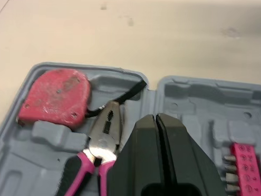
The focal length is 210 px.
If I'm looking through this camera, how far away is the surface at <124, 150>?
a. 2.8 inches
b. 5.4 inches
a
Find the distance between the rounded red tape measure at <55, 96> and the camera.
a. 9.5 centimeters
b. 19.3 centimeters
b
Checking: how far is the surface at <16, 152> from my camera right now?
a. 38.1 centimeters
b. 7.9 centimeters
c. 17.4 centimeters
c
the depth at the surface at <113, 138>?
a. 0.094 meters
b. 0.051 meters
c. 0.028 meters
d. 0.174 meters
d
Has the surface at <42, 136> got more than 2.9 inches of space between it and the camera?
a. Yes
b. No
a
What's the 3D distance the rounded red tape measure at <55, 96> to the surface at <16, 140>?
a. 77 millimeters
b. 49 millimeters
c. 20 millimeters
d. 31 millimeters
b
